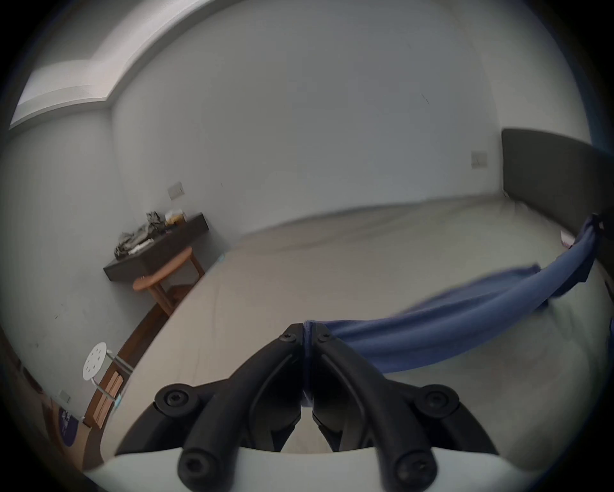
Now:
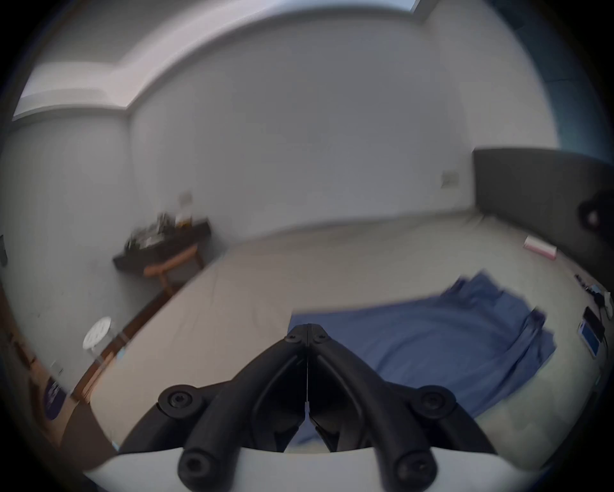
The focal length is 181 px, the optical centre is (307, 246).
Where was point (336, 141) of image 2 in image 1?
[353, 113]
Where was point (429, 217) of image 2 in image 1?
[461, 203]
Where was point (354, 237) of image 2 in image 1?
[385, 230]
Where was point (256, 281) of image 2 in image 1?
[271, 300]
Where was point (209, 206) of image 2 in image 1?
[203, 198]
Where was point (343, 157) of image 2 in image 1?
[363, 131]
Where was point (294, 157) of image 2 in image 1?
[303, 132]
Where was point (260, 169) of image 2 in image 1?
[261, 150]
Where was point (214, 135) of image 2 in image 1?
[203, 115]
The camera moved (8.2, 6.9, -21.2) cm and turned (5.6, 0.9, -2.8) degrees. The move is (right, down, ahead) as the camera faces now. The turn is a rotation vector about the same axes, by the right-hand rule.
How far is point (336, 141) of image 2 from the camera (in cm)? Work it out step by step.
Match in image 1: (353, 113)
Lens distortion: too large to triangulate
Estimated depth ≈ 108.9 cm
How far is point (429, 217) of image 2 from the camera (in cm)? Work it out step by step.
Match in image 1: (461, 203)
Lens distortion: too large to triangulate
Estimated depth ≈ 106.5 cm
